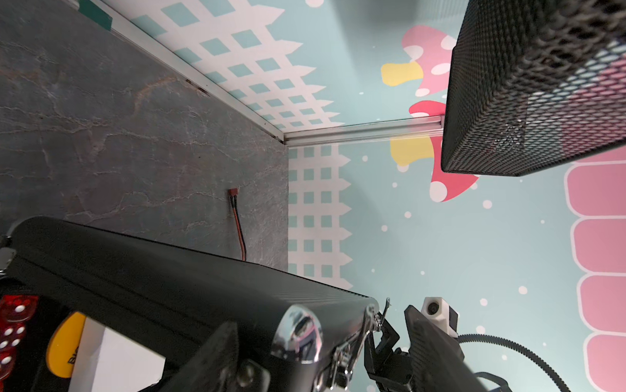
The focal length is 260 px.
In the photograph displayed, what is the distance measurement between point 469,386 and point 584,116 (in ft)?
0.503

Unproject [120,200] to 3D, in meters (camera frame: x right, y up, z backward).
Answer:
(-0.199, -0.004, -0.280)

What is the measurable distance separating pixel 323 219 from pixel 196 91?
1.399ft

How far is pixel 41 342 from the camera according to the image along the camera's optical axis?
0.198 meters

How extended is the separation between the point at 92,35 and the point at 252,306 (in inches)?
12.10

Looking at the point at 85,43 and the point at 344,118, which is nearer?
the point at 85,43

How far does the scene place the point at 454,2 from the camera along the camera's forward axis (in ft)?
0.947

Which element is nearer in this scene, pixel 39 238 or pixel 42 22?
pixel 39 238

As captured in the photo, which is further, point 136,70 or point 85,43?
point 136,70

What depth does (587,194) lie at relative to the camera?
50.7 centimetres

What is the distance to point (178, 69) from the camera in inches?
14.59

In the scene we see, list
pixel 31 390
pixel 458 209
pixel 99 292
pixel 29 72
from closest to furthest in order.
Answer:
pixel 99 292, pixel 31 390, pixel 29 72, pixel 458 209

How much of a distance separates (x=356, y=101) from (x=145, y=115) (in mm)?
372

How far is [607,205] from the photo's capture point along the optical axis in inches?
19.48

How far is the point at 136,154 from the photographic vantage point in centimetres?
29.6

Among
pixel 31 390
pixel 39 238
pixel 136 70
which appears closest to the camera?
pixel 39 238

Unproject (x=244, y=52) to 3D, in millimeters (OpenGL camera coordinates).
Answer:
(-98, 194, -376)

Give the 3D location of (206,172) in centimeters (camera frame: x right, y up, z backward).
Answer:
(-16.0, 3.4, -40.2)

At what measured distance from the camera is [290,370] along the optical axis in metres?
0.087

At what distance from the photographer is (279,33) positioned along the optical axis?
335 mm

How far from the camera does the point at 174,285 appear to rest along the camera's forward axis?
4.66 inches

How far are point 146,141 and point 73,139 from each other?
7.1cm

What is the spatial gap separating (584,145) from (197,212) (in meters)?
0.414
